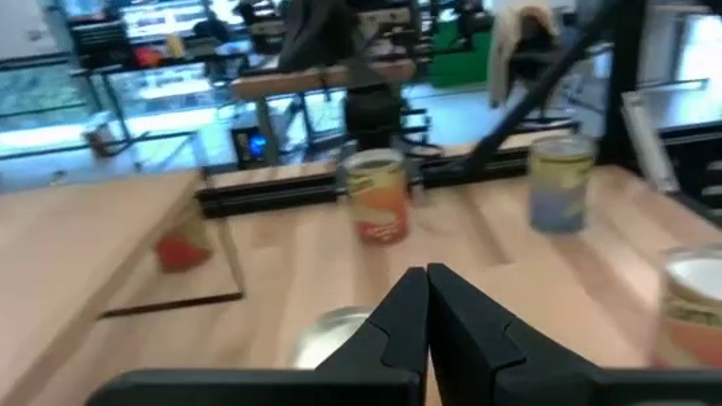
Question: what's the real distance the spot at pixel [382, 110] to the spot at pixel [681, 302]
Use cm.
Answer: The distance is about 42.1 cm.

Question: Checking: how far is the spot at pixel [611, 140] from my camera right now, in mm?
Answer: About 624 mm from the camera.

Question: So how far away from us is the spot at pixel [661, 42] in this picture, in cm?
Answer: Estimated at 343.3 cm.

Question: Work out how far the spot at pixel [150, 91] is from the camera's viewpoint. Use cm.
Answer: Somewhere near 365.1 cm.

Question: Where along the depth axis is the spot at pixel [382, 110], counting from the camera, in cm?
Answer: Roughly 59.1 cm.

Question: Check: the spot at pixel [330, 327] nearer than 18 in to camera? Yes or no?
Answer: yes

